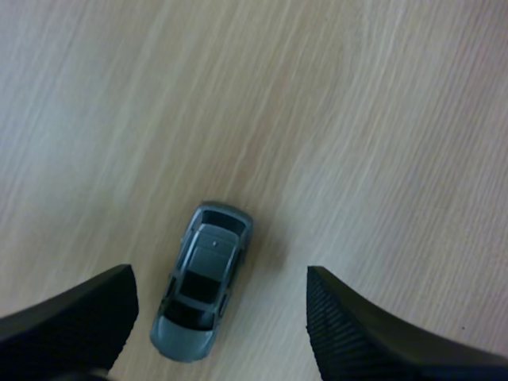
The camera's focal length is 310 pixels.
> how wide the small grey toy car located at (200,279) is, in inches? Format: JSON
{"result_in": 1.0}
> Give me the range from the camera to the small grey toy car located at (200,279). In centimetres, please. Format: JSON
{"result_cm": 12.1}
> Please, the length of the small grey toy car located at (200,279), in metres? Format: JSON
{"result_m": 0.068}
